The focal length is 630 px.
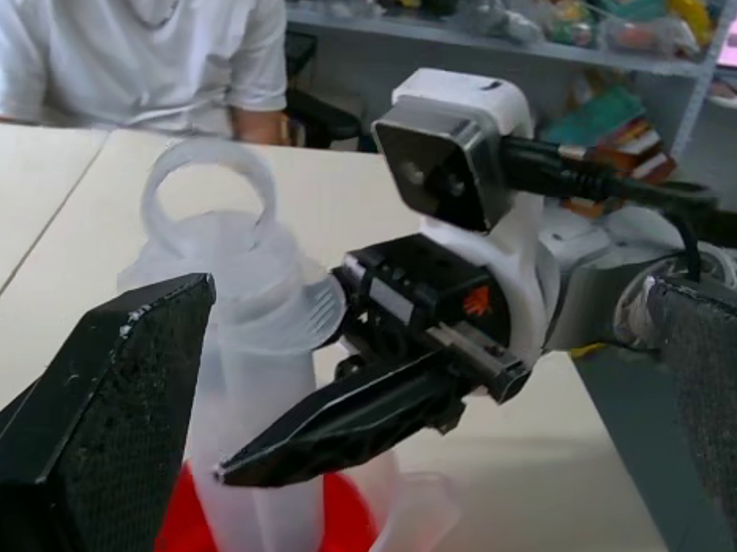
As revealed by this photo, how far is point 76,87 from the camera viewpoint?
84.9 centimetres

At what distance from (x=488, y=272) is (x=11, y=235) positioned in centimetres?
39.2

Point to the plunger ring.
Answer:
[210, 182]

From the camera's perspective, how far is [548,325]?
245mm

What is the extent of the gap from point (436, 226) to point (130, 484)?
176 mm

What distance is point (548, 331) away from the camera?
0.824 ft

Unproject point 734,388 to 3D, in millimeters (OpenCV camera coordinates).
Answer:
(46, 14, 78)

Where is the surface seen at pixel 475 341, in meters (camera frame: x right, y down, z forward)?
(0.034, 0.020, 0.195)

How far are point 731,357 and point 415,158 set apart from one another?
5.31 inches

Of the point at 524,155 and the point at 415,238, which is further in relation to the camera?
the point at 415,238

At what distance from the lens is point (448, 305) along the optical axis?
0.651 feet

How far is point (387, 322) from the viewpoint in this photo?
0.690 ft

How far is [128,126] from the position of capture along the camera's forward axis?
89.2cm

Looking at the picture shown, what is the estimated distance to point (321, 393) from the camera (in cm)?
17.7

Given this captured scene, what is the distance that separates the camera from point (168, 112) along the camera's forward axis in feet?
2.915

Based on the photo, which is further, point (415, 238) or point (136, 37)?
point (136, 37)

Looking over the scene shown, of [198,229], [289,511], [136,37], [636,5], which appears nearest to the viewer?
[198,229]

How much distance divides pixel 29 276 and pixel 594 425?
38.2 cm
